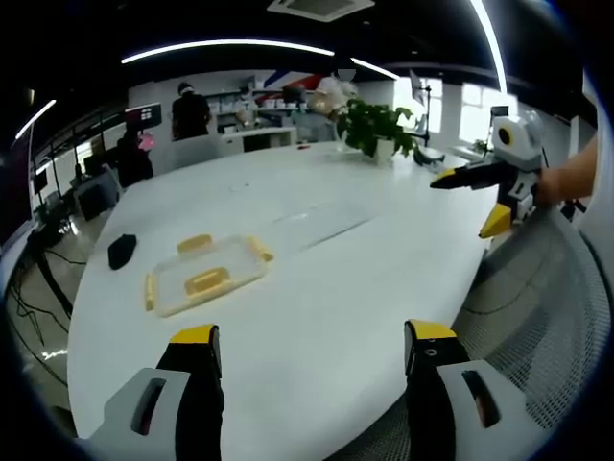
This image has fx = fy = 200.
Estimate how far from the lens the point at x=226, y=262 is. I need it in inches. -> around 11.3 inches
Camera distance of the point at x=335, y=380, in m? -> around 0.149 meters
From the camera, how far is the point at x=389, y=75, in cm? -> around 436.9 centimeters
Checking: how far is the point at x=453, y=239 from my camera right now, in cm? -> around 33.7 centimeters
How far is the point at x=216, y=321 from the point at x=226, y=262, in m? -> around 0.105 meters
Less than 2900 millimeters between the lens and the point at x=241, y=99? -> nope
